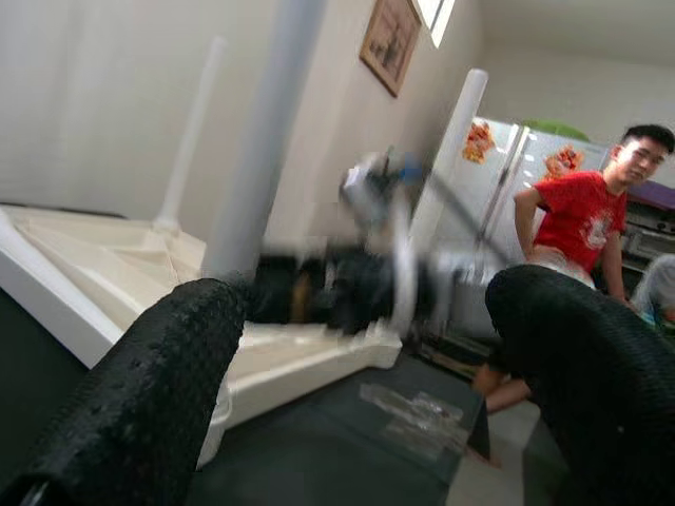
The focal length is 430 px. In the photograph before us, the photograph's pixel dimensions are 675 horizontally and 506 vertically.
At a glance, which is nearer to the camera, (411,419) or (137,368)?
(137,368)

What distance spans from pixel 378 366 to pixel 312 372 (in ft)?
0.608

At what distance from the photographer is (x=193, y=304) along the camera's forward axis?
0.253 ft

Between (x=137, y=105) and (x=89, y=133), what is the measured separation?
11.1 centimetres

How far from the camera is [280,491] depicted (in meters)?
0.301

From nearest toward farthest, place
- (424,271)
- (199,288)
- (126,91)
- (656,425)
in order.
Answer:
(656,425) < (199,288) < (424,271) < (126,91)

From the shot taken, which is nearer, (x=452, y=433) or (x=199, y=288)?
(x=199, y=288)

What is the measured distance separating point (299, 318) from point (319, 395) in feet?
0.752

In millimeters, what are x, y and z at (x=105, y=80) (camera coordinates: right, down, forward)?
(-436, -317, 788)

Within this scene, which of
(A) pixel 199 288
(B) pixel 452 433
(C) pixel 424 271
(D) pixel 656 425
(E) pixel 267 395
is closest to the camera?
(D) pixel 656 425

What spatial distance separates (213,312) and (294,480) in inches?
11.24

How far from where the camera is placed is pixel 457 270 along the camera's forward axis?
0.286 metres

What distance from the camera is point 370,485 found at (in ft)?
1.142

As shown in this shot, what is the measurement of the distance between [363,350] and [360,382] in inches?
1.54

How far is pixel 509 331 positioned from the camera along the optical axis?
9.2 cm

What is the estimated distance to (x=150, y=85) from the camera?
85.9 centimetres

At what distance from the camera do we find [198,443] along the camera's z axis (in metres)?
0.072

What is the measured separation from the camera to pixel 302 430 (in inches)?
15.36

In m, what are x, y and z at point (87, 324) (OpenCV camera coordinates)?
(-0.204, 0.057, 0.341)

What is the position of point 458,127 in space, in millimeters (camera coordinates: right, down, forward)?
(151, -162, 557)

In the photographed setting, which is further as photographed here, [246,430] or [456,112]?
[456,112]

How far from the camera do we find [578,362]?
72 mm

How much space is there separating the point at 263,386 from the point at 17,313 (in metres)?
0.235
